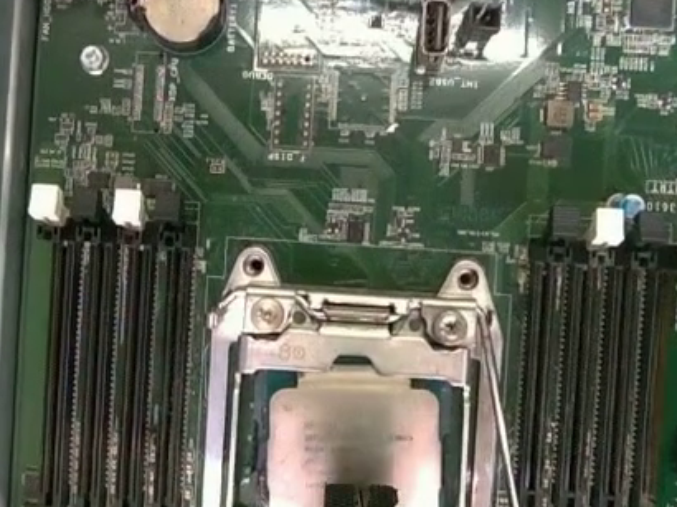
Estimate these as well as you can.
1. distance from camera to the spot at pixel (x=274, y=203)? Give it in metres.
0.173 m
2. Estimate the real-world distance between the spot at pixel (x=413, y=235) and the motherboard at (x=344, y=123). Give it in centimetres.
3.5 cm
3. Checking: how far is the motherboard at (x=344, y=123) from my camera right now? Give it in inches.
6.8 in
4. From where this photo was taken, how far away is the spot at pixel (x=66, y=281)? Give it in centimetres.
17.0 cm
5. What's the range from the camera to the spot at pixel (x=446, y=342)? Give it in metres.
0.166 m
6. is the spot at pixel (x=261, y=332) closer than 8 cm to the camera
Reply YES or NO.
NO
